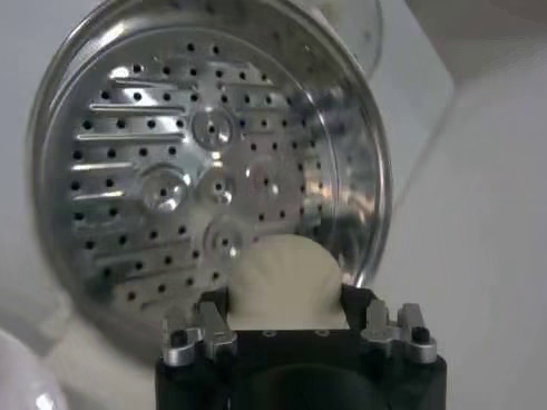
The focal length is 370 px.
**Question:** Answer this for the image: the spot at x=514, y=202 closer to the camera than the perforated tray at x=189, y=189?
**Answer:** no

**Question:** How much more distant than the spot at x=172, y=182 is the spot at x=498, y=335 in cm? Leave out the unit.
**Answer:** 11.0

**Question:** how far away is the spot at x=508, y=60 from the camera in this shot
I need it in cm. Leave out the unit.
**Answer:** 73.7

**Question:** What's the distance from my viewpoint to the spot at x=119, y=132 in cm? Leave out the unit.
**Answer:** 29.4

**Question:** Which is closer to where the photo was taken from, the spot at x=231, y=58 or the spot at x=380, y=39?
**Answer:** spot at x=231, y=58

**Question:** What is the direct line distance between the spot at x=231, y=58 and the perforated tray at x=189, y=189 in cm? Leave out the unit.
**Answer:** 13.3

